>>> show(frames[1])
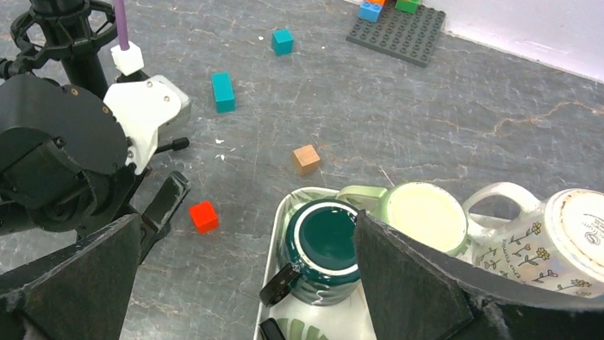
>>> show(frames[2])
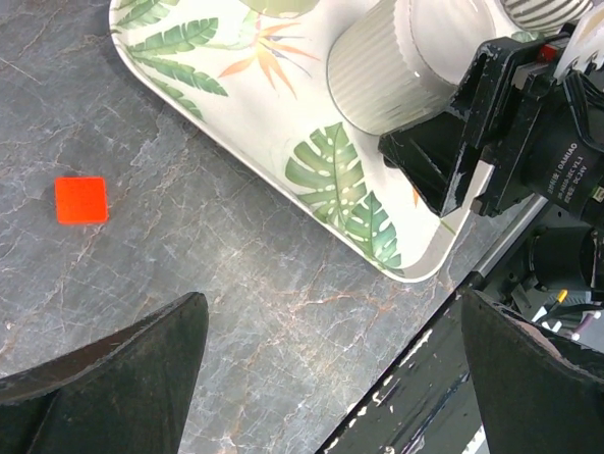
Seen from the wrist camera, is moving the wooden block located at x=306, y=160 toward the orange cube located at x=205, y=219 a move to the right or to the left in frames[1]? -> left
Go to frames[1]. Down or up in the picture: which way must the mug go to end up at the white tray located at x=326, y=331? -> down
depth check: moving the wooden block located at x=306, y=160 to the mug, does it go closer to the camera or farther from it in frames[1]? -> closer
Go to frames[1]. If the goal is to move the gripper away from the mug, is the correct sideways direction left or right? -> left
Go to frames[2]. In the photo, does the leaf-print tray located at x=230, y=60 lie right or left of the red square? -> right
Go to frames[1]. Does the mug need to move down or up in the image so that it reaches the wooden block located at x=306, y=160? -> up
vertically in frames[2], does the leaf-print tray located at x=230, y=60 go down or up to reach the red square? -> down
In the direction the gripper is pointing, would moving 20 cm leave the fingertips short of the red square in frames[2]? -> no
